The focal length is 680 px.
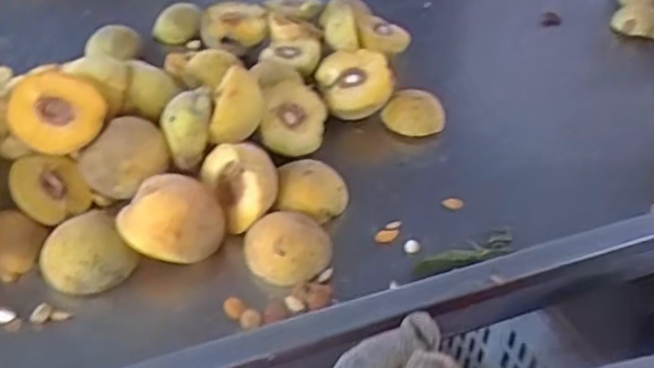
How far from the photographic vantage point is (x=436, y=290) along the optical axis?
440 millimetres

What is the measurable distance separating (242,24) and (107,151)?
0.274 m

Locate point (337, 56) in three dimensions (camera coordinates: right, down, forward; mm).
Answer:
(11, -133, 705)

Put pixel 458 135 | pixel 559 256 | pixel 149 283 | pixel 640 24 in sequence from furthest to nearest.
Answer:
pixel 640 24, pixel 458 135, pixel 149 283, pixel 559 256

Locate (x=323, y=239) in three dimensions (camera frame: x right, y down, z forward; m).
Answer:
(-0.002, 0.044, 0.532)

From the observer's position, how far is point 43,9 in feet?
3.349

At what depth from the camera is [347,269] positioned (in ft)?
1.700

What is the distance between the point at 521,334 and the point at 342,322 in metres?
0.326

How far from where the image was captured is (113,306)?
0.491 meters

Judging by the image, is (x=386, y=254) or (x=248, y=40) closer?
(x=386, y=254)

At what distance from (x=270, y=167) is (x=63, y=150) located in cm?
15.9

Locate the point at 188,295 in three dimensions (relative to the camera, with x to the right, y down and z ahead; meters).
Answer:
(-0.105, 0.085, 0.516)

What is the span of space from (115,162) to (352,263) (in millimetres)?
208

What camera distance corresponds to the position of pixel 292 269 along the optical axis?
497 mm

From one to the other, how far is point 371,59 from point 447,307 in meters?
0.330

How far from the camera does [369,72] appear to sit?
672mm

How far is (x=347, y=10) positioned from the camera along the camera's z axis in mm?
782

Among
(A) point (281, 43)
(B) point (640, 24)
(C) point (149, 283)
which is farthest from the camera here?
(B) point (640, 24)

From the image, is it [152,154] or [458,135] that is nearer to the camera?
[152,154]

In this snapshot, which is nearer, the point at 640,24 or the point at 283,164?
the point at 283,164

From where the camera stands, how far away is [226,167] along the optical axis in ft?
1.745

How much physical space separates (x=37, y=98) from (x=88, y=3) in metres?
0.574

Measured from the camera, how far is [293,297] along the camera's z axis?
0.493 metres
